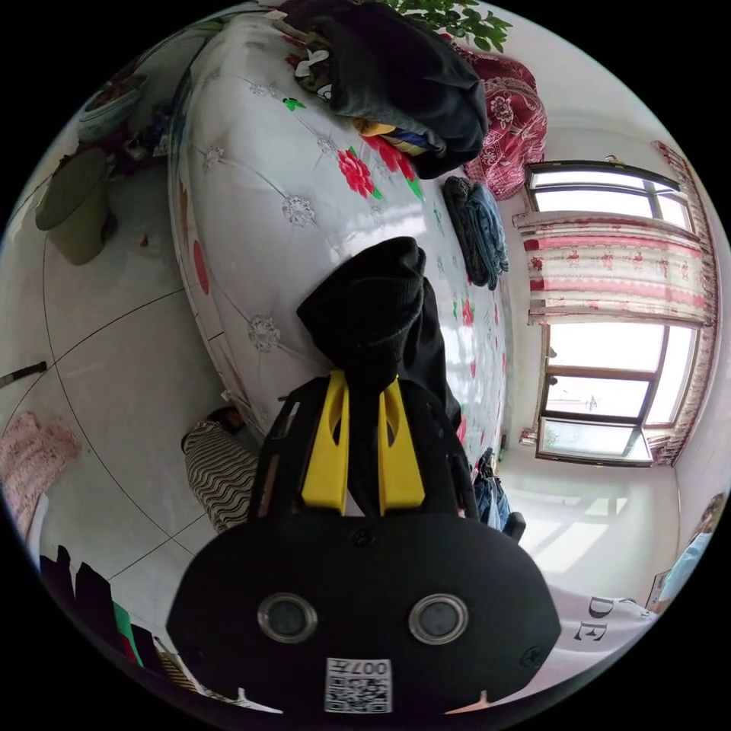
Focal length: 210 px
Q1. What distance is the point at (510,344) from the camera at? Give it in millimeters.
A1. 2418

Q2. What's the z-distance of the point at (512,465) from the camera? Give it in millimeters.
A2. 2915

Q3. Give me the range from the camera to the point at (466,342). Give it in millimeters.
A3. 794

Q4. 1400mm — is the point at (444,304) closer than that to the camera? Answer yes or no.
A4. Yes.

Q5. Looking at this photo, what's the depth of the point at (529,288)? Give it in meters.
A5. 1.922

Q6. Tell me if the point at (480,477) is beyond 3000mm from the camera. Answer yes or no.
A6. No.

